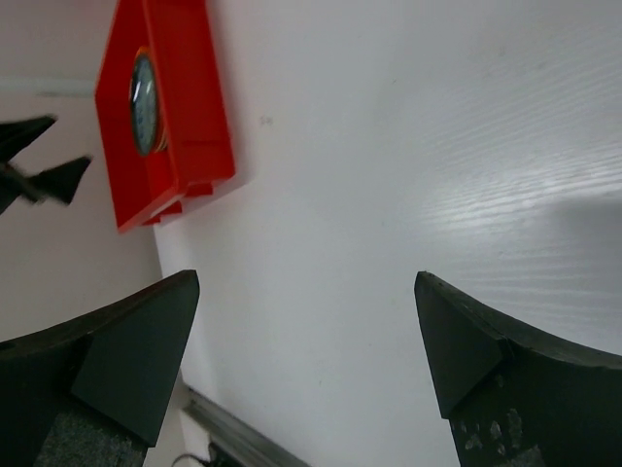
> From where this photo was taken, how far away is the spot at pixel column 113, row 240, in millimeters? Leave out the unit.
829
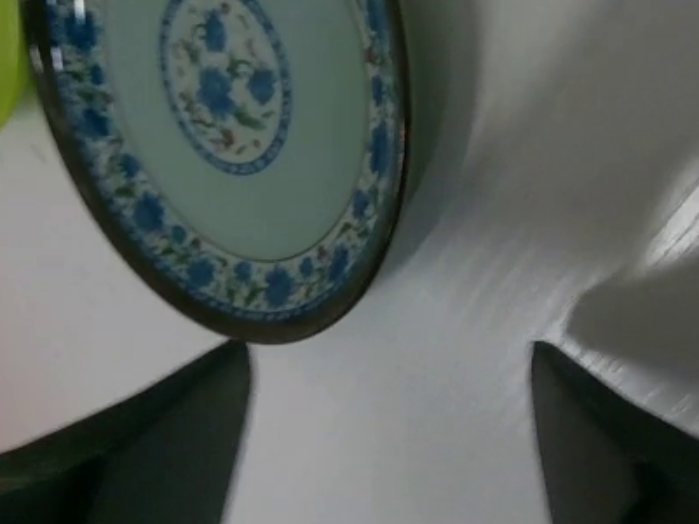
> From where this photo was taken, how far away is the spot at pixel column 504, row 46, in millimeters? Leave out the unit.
137
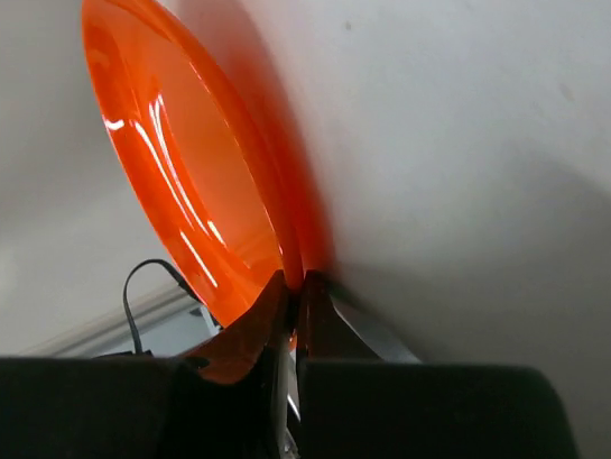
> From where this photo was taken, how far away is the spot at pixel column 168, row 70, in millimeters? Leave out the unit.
164
